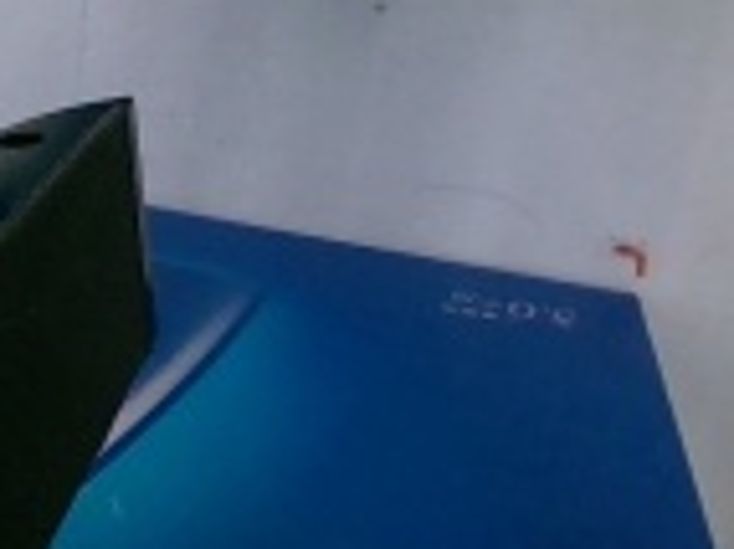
Estimate the depth separation of the point at [269, 279] relative to the box wall at [356, 469]. I need it in cm. Digits only.

7.5

Estimate the depth separation of the point at [485, 413] relative to the point at [274, 500]. I need it in cm. Digits only.

3.7

Estimate the depth separation of the point at [223, 371] relative to the point at [74, 259]. I need it in cm. Digits only.

12.4

Estimate the depth separation of the point at [254, 7] relative to the point at [182, 459]. I need it in cm. Digits only.

9.7

How far is the box wall at [356, 469] away from the point at [274, 500]? I need it in cm. Digits only.

1.7

